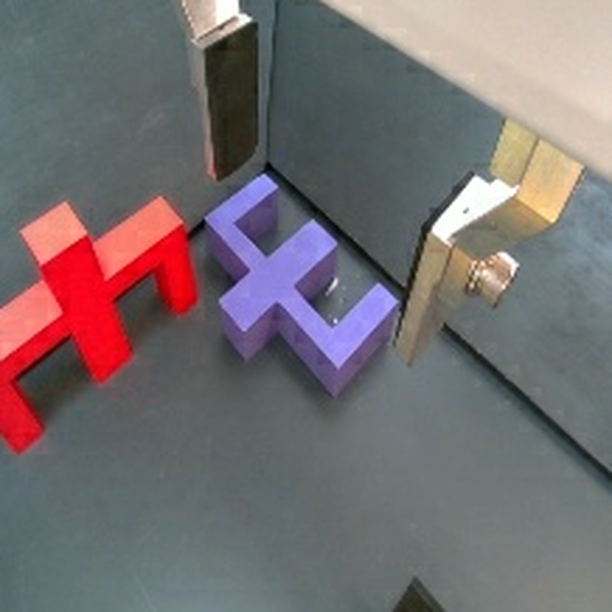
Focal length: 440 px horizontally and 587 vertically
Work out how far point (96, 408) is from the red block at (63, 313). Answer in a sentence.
It comes to 6.8cm.

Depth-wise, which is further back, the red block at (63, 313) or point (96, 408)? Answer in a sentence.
Point (96, 408) is the more distant one.

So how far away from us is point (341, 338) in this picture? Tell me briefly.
Depth: 31.7cm.

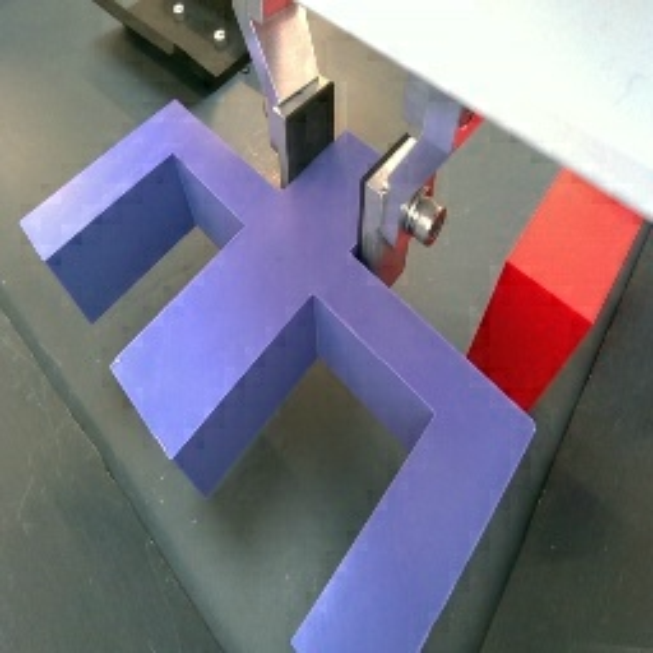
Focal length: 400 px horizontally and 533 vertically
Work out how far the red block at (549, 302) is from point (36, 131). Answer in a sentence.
It comes to 33.2cm.

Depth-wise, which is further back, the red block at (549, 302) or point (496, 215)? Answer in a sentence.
Point (496, 215) is the more distant one.

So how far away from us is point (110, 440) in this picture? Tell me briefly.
Depth: 18.4cm.

